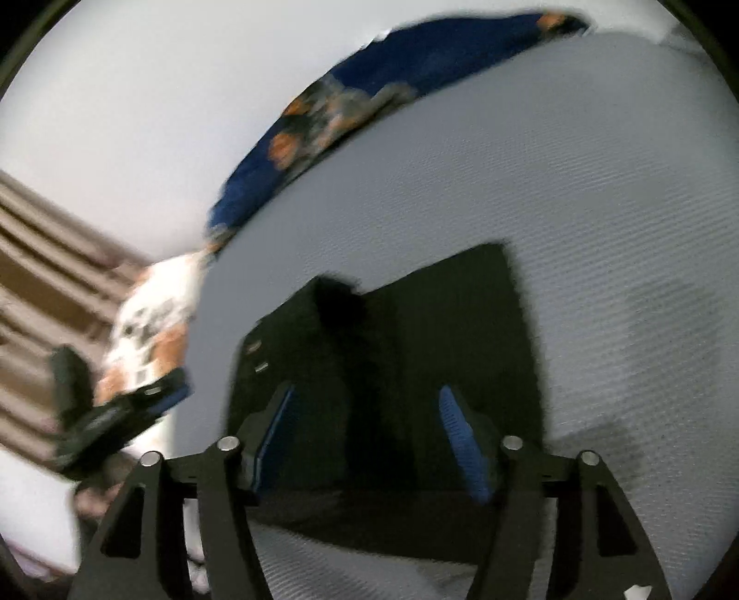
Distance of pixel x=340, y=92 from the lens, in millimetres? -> 365 mm
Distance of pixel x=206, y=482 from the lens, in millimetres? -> 57 mm
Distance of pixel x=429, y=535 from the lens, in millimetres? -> 124 mm
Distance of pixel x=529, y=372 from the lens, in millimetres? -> 139 mm
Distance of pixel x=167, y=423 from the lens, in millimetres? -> 538 mm
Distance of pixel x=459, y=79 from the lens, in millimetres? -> 309 mm
